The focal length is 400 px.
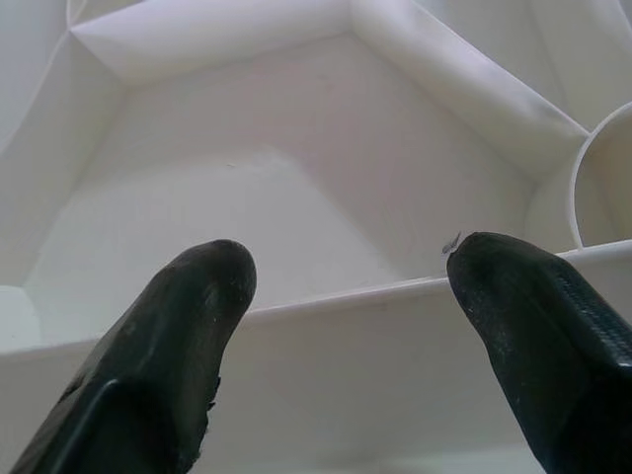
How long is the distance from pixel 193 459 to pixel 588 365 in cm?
7.0

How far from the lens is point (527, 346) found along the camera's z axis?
0.226 ft

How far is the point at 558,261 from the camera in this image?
7.3 cm

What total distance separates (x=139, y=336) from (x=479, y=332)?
0.073 m

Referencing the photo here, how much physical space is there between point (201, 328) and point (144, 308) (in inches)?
0.41

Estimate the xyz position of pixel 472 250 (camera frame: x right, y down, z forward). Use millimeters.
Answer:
(35, 3, 92)

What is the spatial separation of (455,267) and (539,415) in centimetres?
3.9

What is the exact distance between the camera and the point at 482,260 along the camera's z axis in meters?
0.086

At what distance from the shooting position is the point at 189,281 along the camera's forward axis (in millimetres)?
73

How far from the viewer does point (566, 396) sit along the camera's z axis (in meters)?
0.061

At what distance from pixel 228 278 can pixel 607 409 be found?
6.7cm

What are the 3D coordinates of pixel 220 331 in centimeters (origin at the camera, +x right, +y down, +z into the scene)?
(-2.0, 1.9, 8.1)

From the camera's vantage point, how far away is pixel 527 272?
7.2 centimetres

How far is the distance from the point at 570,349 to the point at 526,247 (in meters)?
0.027

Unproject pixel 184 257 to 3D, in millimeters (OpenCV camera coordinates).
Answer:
(-30, 4, 89)

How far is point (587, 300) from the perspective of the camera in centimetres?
6.4

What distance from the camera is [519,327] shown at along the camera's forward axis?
0.071 m

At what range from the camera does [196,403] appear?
0.070m
